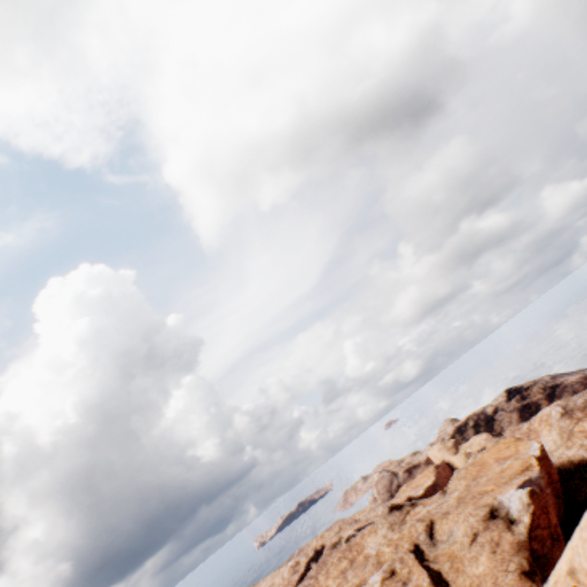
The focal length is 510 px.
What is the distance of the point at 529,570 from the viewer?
3676 centimetres

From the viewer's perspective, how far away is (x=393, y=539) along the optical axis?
5212 cm

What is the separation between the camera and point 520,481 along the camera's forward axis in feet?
152

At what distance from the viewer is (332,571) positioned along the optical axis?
63559 millimetres

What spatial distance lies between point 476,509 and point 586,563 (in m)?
18.8

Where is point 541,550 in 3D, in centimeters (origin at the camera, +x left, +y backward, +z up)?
(-1816, -3869, -1942)

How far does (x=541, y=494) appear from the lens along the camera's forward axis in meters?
41.4

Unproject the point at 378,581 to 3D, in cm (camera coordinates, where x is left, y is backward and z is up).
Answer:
(-753, -4543, -2642)

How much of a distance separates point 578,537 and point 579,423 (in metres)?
47.1

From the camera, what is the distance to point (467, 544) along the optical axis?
43.3 m

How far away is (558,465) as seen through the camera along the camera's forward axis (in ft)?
220

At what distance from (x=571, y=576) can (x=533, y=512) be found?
44.9 ft

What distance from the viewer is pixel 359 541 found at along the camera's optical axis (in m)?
69.0

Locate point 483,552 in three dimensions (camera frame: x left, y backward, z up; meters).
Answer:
(-14.80, -40.74, -20.81)

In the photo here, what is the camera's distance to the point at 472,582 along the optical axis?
1554 inches
